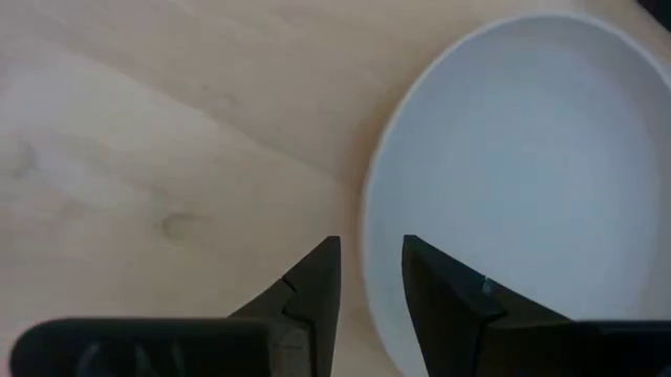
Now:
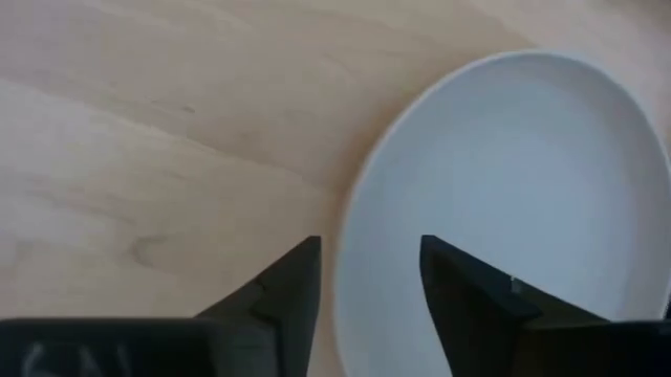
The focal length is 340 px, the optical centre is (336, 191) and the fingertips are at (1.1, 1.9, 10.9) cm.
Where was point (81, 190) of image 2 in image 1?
[129, 162]
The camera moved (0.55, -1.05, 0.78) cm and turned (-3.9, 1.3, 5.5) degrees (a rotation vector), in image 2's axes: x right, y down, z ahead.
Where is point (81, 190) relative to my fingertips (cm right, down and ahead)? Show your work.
Same point in image 1: (129, 162)
Lens distortion: small
With the camera's turn undone = (129, 162) rotated by (3.9, -1.3, -5.5) degrees = (114, 159)
Parallax in x = 114 - 81 = 33 px
Pixels from centre = 114 - 336 = -222 px
Depth = (focal length * move right - pixels from centre * move ahead) / parallax = (340 * 0.55 - (-222) * 0.78) / 33 = (187 - (-173.16)) / 33 = 360.16 / 33 = 10.9 cm
Right of the camera = (x - centre x) * depth / focal length = (81 - 336) * 10.9 / 340 = -8.2 cm
Down from the camera = (y - centre y) * depth / focal length = (190 - 191) * 10.9 / 340 = 0.0 cm
From the fingertips = (right, down, depth) - fingertips = (-8.2, 0.0, 10.9) - (1.1, 1.9, 10.9) = (-9.3, -1.9, 0.0) cm
Between the fingers? no
